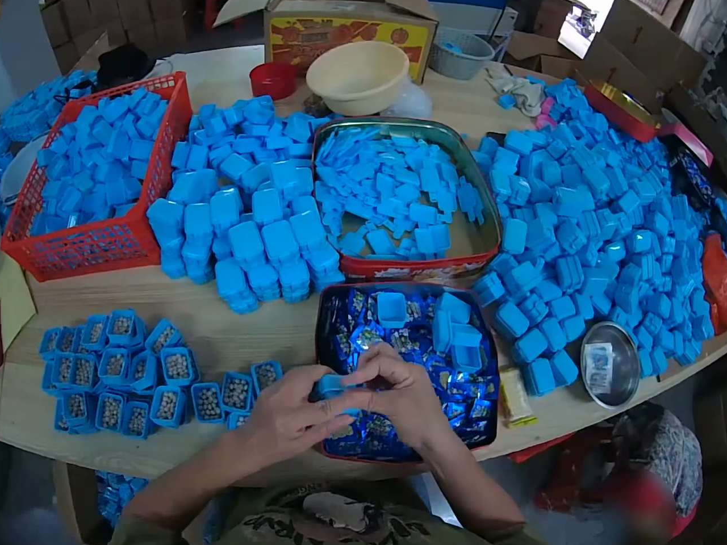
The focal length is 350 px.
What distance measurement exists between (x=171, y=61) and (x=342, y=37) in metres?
0.586

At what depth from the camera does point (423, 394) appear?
324 mm

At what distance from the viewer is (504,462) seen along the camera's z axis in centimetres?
110.3

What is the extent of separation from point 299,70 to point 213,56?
32.9 centimetres

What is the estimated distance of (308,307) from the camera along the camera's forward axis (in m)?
0.552

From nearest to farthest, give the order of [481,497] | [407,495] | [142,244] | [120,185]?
[481,497] < [407,495] < [142,244] < [120,185]

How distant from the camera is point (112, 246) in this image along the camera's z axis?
0.495m

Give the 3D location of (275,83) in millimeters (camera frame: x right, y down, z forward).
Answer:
(-243, -523, 840)

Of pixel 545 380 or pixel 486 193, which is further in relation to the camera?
pixel 486 193

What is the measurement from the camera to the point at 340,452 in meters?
0.439

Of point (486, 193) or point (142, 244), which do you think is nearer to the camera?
point (142, 244)

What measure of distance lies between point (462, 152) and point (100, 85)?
1.102 m

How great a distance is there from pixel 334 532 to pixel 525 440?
0.357m

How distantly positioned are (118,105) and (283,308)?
0.620 metres

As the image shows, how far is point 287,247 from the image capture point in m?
0.451

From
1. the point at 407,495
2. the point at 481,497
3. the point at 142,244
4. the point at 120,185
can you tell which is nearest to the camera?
the point at 481,497

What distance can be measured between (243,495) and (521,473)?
46.54 inches

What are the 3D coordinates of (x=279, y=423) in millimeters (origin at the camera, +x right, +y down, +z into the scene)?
(-77, 138, 293)

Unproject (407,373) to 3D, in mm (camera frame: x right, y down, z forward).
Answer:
(43, 100, 335)

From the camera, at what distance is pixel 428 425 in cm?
31.8

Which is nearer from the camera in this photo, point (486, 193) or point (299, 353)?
point (299, 353)

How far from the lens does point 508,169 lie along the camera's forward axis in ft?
2.185

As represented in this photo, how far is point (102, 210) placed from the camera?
566 mm
